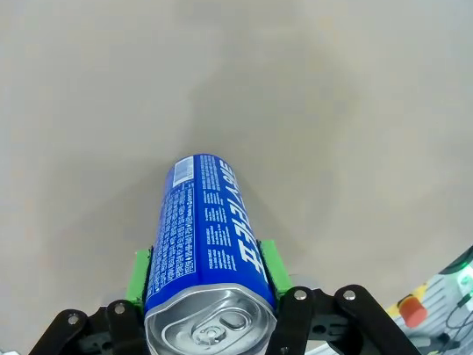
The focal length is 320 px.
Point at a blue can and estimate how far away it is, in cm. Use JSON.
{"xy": [209, 306], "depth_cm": 11.4}
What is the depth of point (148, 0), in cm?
19.7
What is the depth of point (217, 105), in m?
0.221
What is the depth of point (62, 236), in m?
0.259
